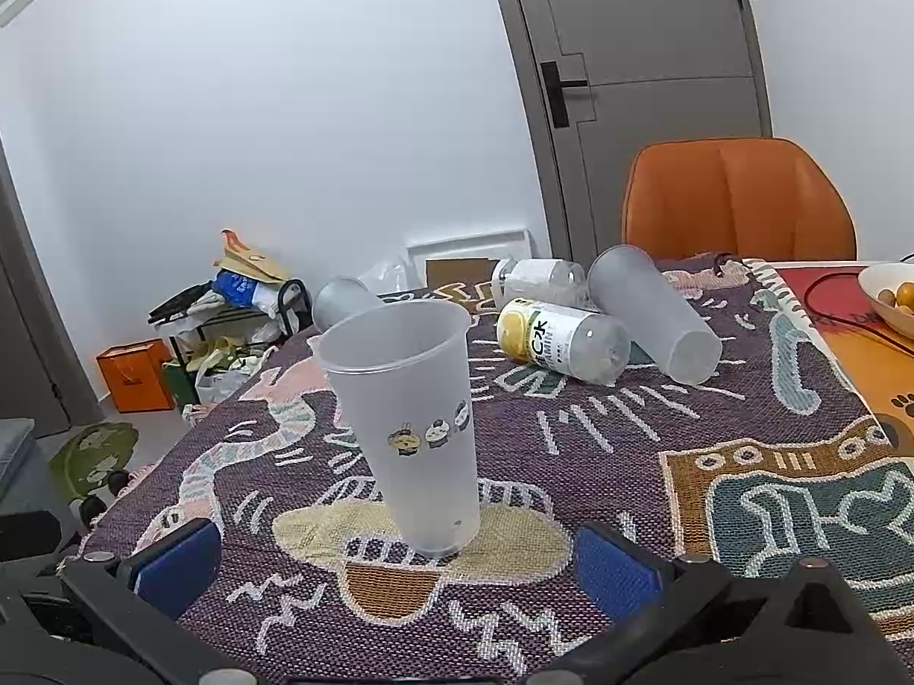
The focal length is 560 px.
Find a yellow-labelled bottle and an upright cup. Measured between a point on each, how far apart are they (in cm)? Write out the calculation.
Yellow-labelled bottle: pixel (563, 342), depth ≈ 47.2 cm
Upright cup: pixel (403, 424), depth ≈ 29.0 cm
Offset across the image ≈ 15.7 cm
Depth offset = 47.2 − 29.0 = 18.2 cm
Total distance = √(offset across the image² + depth offset²) = √(15.7² + 18.2²) = 24.0 cm
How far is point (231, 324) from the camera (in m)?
2.299
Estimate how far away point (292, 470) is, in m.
0.480
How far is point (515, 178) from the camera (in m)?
1.849
